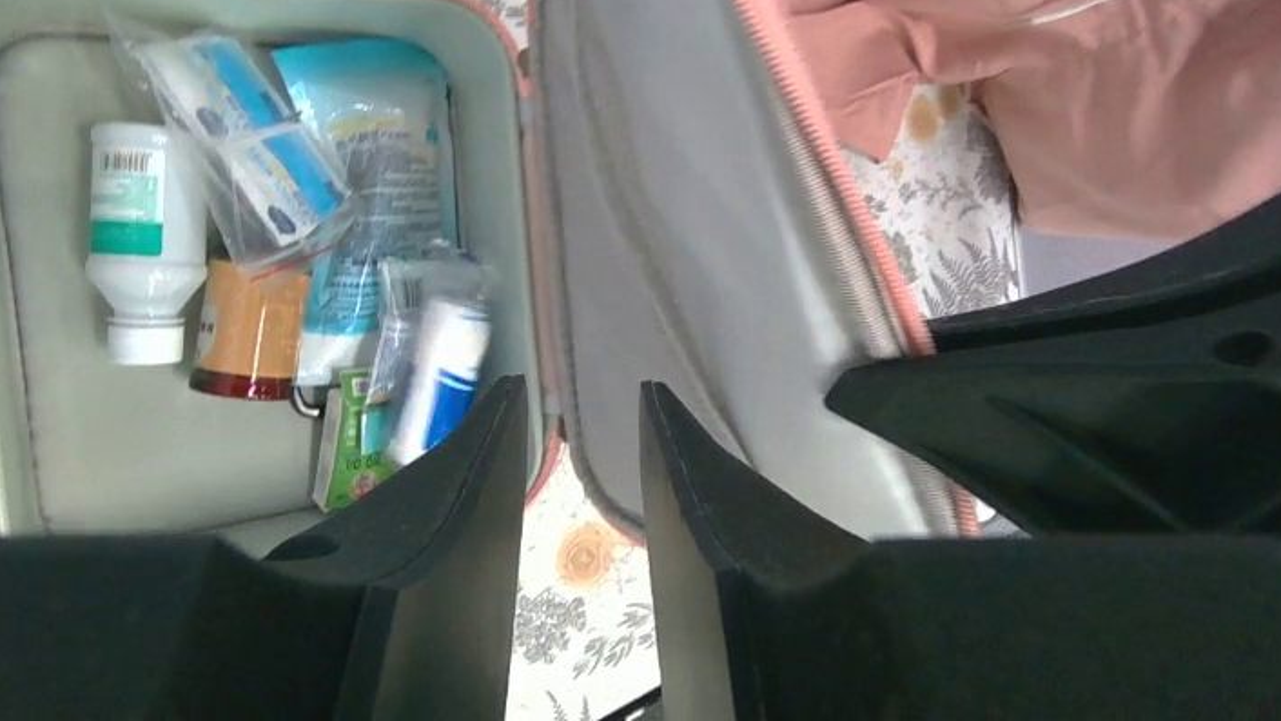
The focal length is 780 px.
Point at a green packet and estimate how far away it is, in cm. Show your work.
Location: (354, 467)
Endpoints: (322, 437), (385, 446)
Span in the image = √((385 − 322)² + (446 − 437)²) = 64 px
Physical span ≈ 3.1 cm
Distance = focal length × physical span / span in the image = 780 × 3.1 / 64 = 37.8 cm
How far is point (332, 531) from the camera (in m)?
0.077
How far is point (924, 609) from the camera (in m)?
0.032
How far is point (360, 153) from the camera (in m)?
0.374
